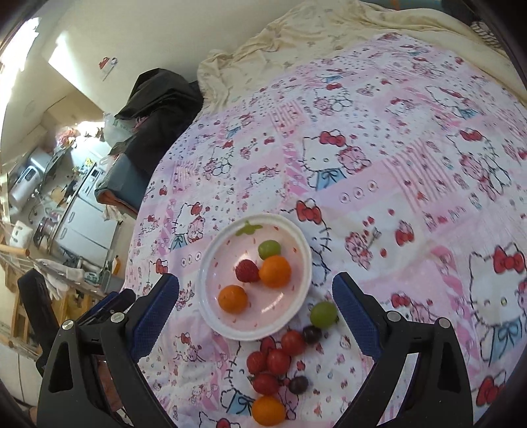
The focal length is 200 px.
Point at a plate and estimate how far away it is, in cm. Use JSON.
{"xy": [271, 308], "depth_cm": 26.5}
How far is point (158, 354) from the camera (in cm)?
29.5
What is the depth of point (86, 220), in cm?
195.1
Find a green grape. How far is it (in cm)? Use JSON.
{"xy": [322, 315], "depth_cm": 19.8}
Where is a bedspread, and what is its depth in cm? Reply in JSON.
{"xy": [392, 150], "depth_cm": 24.5}
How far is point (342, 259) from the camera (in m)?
0.240
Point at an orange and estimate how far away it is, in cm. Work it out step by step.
Pixel: (275, 271)
Edge pixels: (270, 256), (280, 287)
Span in the image = √((280 - 270)² + (287 - 256)²) = 33 px
Real span ≈ 4.3 cm
Depth = focal length × real span / span in the image = 200 × 4.3 / 33 = 26.1 cm
